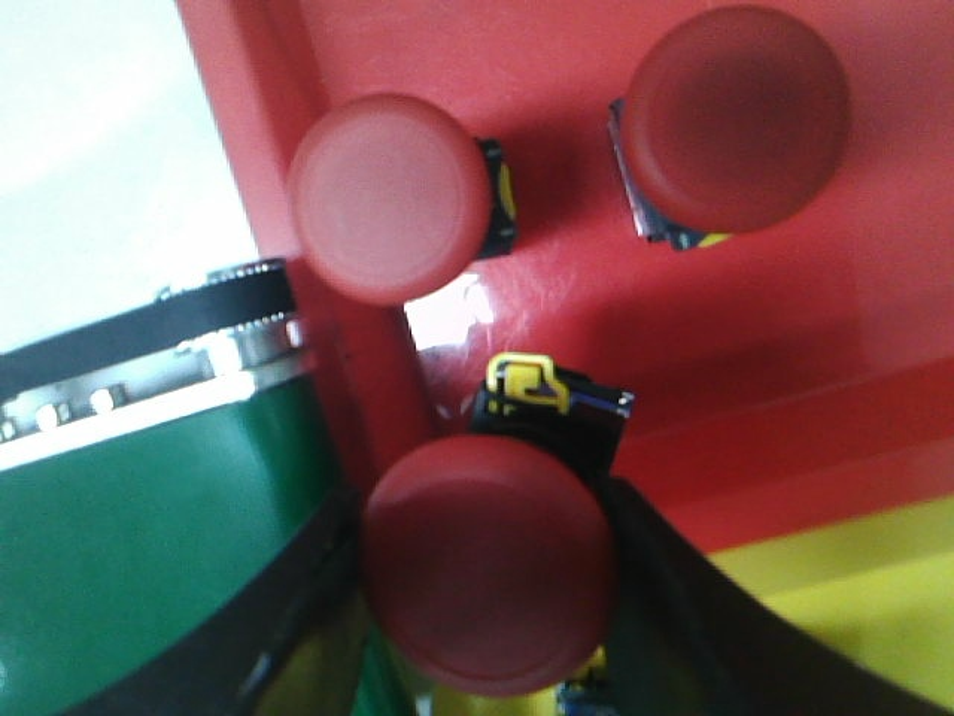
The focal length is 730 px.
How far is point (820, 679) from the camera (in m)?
0.064
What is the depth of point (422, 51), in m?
0.205
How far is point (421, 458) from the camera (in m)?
0.103
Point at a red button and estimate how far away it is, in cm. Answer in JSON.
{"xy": [389, 179], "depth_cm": 13.3}
